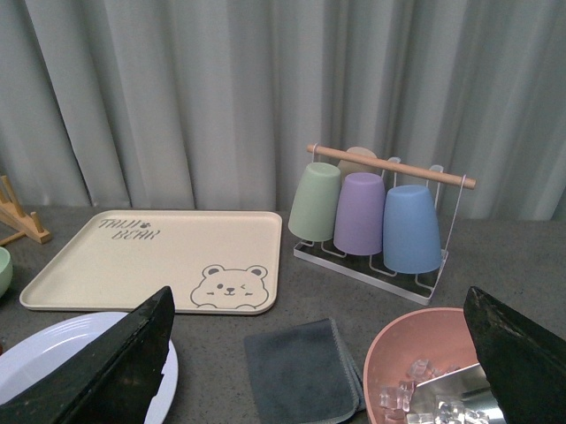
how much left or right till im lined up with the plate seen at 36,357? Left by 29.7 centimeters.
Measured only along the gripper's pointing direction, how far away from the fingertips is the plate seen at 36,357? 19.3 centimeters.
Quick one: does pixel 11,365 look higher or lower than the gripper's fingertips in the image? Lower.
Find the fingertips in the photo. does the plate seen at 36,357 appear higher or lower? Lower.
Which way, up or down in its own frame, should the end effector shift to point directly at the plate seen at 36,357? Down.
